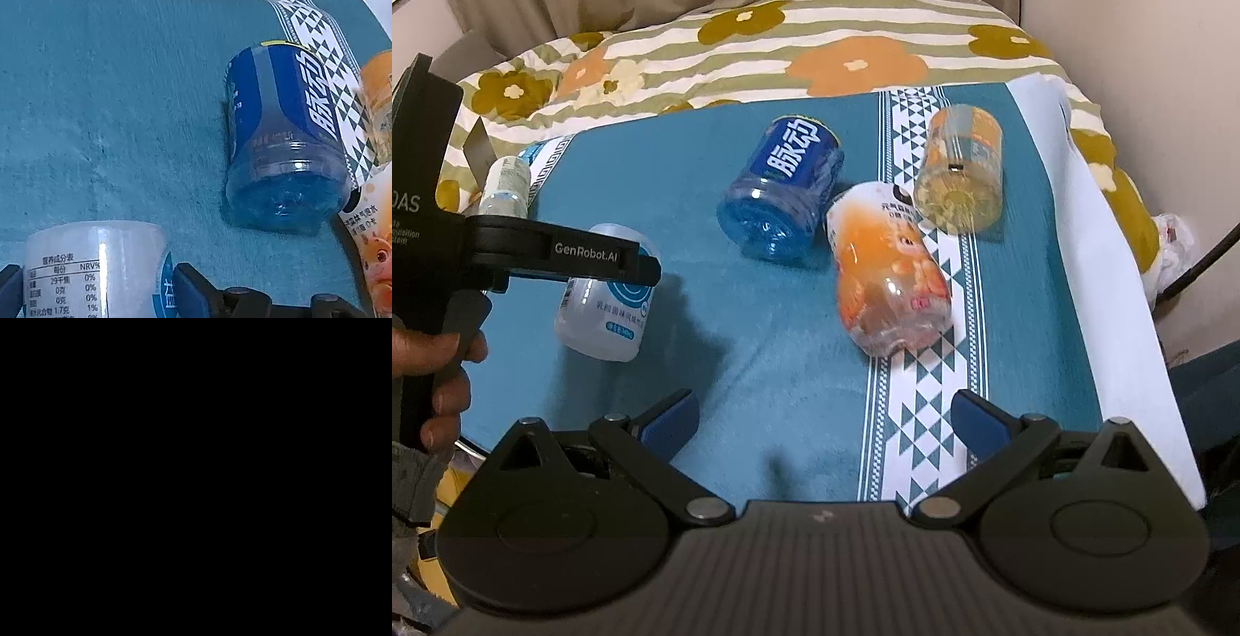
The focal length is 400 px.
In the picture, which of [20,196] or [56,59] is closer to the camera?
[20,196]

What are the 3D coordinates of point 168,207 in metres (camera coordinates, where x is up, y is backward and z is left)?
(-0.026, -0.215, 0.015)

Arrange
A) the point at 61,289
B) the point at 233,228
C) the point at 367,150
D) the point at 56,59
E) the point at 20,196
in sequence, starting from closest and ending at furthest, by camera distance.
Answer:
the point at 61,289
the point at 20,196
the point at 233,228
the point at 56,59
the point at 367,150

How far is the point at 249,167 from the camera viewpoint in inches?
7.43

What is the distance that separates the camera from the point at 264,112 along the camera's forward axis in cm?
19.8

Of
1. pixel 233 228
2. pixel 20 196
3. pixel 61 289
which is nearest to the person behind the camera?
pixel 61 289

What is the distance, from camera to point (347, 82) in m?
0.32

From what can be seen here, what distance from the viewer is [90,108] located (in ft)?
0.76

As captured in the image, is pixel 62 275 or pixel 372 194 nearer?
pixel 62 275

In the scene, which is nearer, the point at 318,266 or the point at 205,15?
the point at 318,266

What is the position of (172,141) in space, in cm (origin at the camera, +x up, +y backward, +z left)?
(1.0, -23.6, 1.4)

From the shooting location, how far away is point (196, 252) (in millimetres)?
207

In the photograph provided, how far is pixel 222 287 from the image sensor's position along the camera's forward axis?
20.2 centimetres

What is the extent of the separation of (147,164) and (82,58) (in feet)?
0.28

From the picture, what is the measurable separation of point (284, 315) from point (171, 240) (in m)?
0.11

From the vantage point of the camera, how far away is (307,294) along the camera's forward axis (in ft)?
0.70

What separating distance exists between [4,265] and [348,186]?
175mm

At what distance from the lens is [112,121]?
0.23 m

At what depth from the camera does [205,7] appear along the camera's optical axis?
0.31 metres

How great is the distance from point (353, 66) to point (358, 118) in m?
0.06

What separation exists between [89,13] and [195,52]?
8.1cm

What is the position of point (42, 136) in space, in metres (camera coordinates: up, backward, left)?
(0.013, -0.213, 0.085)
